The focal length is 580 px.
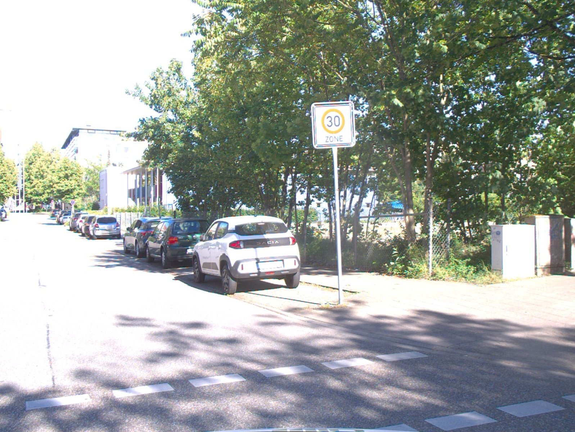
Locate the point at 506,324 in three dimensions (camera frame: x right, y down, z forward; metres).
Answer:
(2.85, 1.34, 7.56)

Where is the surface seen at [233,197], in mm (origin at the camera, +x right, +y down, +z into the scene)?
(-2567, -818, 27430)

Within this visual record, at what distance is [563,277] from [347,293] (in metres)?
3.95

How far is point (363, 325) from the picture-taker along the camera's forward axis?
799 cm

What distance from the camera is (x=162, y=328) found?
7.96m

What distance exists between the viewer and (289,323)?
8.14 metres

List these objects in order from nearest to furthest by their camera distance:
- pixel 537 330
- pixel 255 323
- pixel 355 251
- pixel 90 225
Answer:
pixel 537 330 → pixel 255 323 → pixel 355 251 → pixel 90 225

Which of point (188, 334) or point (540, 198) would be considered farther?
point (540, 198)

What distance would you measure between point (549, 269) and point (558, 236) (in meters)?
1.11

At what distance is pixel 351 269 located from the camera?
14.5m

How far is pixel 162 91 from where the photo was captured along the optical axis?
2801 cm

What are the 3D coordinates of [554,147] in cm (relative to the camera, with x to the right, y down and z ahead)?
(575, -141, 1251)

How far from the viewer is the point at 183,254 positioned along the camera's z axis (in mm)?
17222

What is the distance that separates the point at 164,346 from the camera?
6995mm

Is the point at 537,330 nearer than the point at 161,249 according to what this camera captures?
Yes

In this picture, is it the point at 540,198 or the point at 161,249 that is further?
the point at 161,249

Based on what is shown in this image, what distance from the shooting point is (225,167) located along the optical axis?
23918 mm

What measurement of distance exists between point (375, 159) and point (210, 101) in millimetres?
8718

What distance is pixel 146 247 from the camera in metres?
21.5

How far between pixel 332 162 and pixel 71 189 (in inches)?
2150

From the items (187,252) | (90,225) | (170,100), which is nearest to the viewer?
(187,252)

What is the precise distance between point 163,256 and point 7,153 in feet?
234

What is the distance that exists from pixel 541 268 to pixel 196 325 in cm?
704
